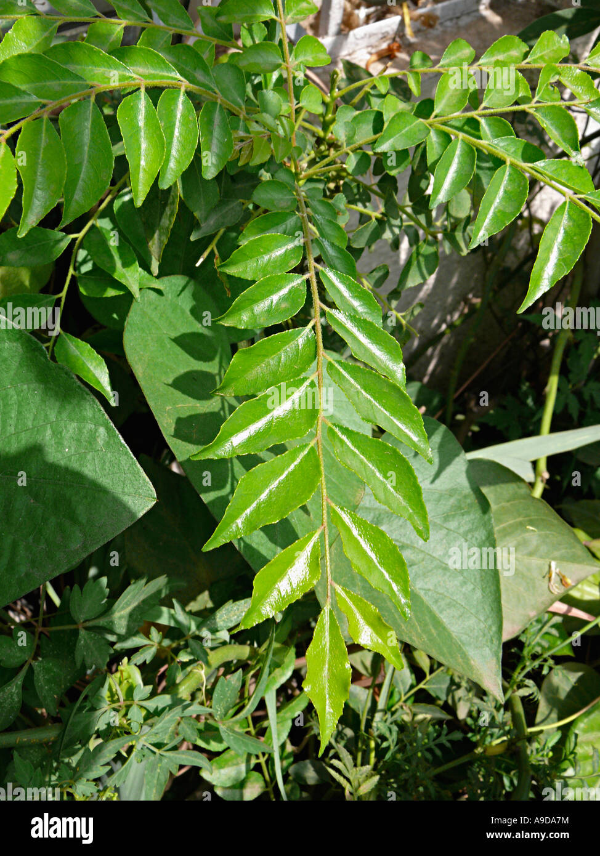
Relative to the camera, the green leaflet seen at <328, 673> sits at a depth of 23 cm.
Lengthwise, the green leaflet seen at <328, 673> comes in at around 4 cm.
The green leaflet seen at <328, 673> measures 1 cm across.
